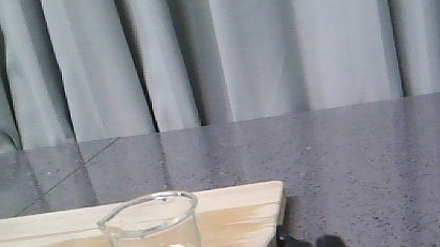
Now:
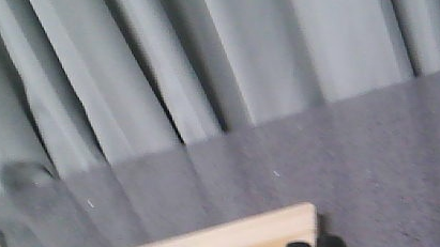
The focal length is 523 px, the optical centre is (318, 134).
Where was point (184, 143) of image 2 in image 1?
[158, 130]
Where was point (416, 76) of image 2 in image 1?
[406, 96]
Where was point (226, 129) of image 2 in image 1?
[204, 123]
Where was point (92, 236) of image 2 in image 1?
[41, 200]
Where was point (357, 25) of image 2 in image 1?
[353, 35]
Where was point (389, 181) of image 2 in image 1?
[366, 174]
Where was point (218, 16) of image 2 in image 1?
[216, 4]
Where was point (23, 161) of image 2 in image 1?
out of view
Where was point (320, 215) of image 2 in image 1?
[287, 196]
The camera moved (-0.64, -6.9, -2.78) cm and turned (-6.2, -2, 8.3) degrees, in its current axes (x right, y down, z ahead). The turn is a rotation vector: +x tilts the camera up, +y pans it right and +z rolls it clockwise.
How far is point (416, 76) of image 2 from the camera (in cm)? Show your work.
Match in image 1: (406, 96)
Lens distortion: small
With the camera's turn undone = (406, 96) rotated by (6.2, 2, -8.3) degrees = (416, 24)
Shift in y = 24 - 76 = -52 px
Pixels from centre = 24 - 134 = -110 px
Depth = (focal length * move down - pixels from centre * move ahead) / shift = (523 * (-6.9) - (-110) * (-2.78)) / (-52) = (-3608.7 - 305.8) / (-52) = -3914.5 / (-52) = 75.3 cm
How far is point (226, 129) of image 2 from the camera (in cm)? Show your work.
Match in image 1: (204, 123)
Lens distortion: small
With the camera's turn undone = (204, 123) rotated by (6.2, 2, -8.3) degrees = (218, 82)
Shift in y = 82 - 129 = -47 px
Pixels from centre = 82 - 134 = -52 px
Depth = (focal length * move down - pixels from centre * move ahead) / shift = (523 * (-6.9) - (-52) * (-2.78)) / (-47) = (-3608.7 - 144.56) / (-47) = -3753.26 / (-47) = 79.9 cm
